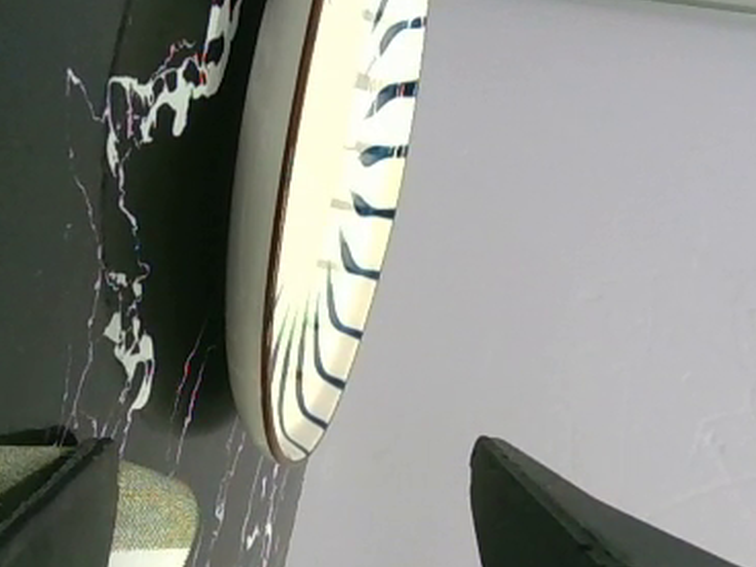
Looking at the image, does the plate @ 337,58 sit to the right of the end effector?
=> Yes.
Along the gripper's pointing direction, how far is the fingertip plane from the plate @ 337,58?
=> 15.1 centimetres.
